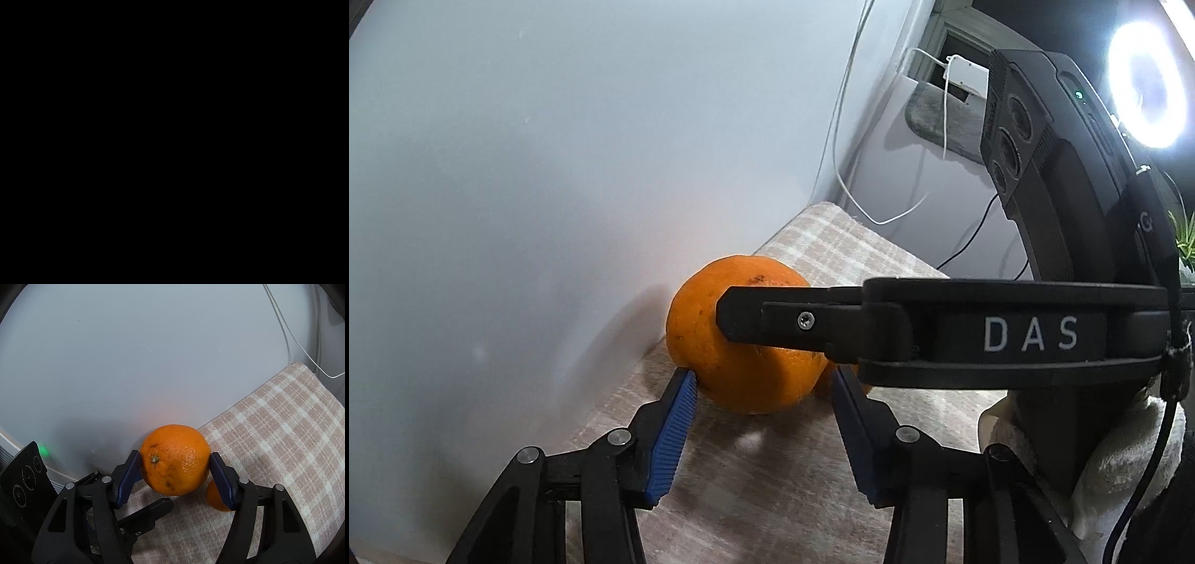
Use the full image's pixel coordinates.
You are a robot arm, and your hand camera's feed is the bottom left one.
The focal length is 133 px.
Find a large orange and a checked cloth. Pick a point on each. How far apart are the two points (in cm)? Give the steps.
Large orange: pixel (176, 460), depth: about 9.8 cm
Checked cloth: pixel (280, 434), depth: about 11.3 cm
Difference across the image: about 11.9 cm
Depth difference = 11.3 - 9.8 = 1.5 cm
Straight-line distance = sqrt(difference across the image^2 + depth difference^2) = sqrt(11.9^2 + 1.5^2) = 12.0 cm
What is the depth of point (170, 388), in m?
0.127
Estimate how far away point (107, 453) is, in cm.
16.5
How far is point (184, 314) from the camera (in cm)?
8.2
